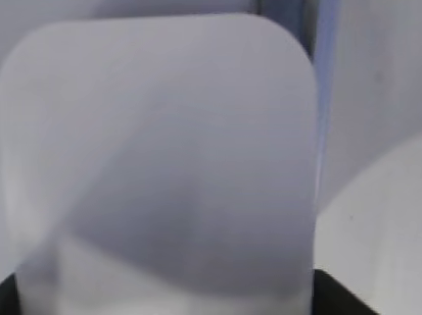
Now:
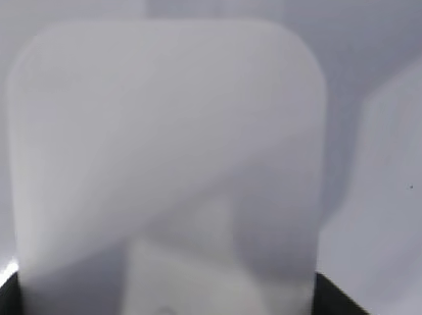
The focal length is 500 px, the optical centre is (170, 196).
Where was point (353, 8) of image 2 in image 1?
out of view
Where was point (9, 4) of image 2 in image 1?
out of view
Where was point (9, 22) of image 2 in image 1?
out of view
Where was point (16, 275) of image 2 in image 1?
on the gripper
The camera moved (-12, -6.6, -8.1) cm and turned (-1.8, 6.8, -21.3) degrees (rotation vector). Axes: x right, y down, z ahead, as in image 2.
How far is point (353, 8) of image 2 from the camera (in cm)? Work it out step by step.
In image 1: out of view, so can't triangulate
Depth ≈ 17.3 cm
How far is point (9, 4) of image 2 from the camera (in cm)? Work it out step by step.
In image 1: out of view, so can't triangulate
Depth ≈ 16.7 cm
